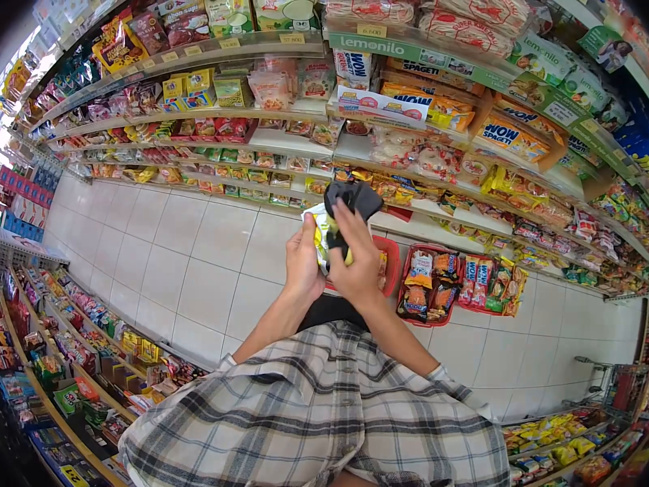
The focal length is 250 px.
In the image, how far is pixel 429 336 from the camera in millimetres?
1186

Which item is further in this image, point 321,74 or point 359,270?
point 321,74

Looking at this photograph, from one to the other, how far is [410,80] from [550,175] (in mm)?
451

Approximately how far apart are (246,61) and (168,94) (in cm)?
31.5

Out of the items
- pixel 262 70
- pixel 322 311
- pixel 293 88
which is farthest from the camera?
pixel 293 88

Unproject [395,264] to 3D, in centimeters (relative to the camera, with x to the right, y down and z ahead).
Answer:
(33.1, 9.9, 113.1)

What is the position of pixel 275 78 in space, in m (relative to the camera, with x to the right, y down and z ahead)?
(-0.124, -0.407, 0.509)

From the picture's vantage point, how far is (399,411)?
0.212 m

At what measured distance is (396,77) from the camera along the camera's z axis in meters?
0.493

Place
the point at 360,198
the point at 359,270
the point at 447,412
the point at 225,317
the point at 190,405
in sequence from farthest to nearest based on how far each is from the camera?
the point at 225,317 → the point at 360,198 → the point at 359,270 → the point at 447,412 → the point at 190,405

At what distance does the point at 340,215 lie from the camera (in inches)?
13.78

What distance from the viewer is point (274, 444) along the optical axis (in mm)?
162

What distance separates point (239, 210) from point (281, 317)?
3.801 ft

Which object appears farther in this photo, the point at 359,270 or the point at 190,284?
the point at 190,284

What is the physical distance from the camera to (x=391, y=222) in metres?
1.249

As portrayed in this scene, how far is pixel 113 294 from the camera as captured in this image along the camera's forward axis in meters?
1.243

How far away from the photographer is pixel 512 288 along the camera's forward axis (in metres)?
0.879

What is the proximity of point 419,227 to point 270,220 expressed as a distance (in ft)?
2.696

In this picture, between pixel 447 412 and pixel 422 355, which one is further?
pixel 422 355

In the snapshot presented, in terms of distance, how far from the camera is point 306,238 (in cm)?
35.8

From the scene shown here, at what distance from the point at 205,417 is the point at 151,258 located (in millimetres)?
1538

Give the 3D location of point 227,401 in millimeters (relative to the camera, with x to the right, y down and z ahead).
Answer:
(-103, 163, 208)

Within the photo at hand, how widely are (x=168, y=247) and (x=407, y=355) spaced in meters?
1.513
